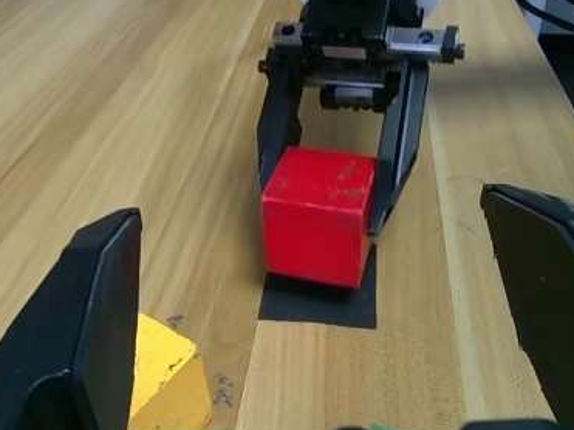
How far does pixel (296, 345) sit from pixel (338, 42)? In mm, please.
130 mm

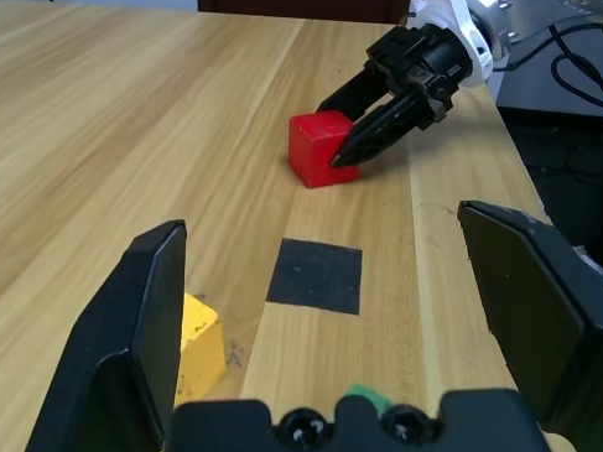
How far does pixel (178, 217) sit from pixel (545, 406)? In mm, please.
264 mm

